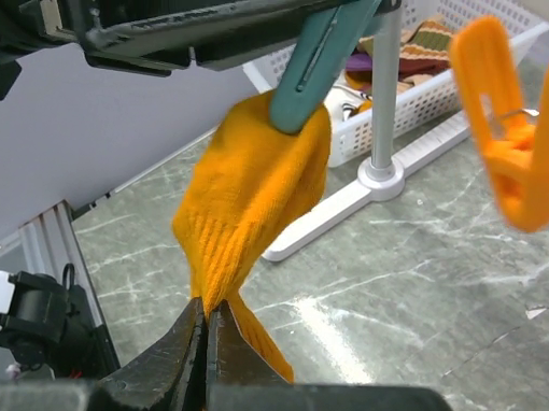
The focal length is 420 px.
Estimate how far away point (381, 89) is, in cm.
42.0
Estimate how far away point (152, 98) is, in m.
0.683
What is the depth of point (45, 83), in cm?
59.6
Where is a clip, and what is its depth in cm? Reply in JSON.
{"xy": [313, 65], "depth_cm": 13.3}
